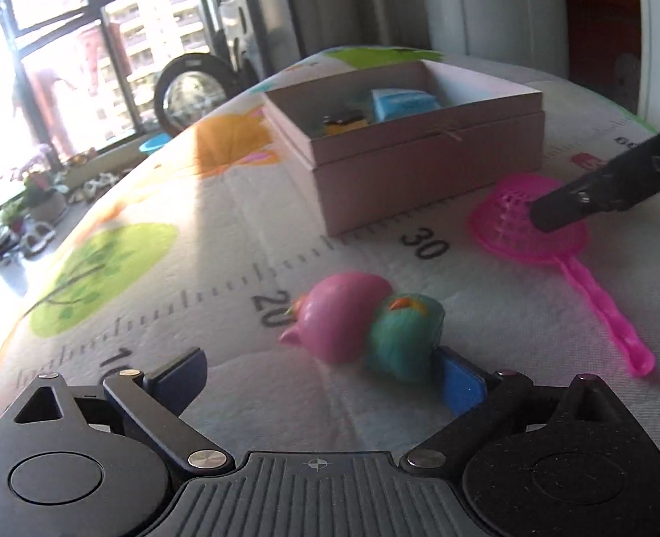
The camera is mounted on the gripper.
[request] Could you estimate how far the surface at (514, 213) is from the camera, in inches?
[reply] Roughly 7.5 in
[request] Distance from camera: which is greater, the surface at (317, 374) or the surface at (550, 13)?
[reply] The surface at (550, 13)
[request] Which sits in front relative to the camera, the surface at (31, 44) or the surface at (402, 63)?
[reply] The surface at (402, 63)
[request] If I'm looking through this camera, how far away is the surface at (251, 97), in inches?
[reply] Roughly 18.8 in
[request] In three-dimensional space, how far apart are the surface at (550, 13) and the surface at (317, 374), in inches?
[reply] Roughly 32.3 in
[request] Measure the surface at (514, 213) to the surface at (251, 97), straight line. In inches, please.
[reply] Roughly 16.5 in
